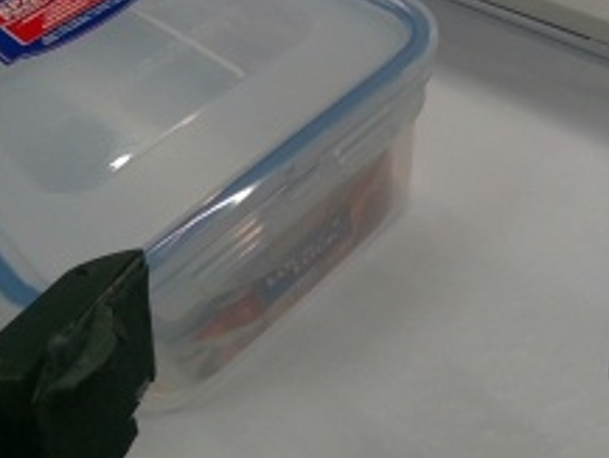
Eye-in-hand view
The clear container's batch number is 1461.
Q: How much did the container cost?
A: The photo doesn't show what the container cost.
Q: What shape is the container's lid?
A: Rectangular with rounded corners
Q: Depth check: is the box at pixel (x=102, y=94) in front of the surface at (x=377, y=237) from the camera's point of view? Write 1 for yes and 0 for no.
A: 1
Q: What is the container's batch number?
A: The container's batch number is 1461.
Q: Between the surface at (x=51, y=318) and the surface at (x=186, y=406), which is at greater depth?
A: My answer is the surface at (x=186, y=406).
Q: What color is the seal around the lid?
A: Blue
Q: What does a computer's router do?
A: A router directs data between a local network and other networks, such as the internet.
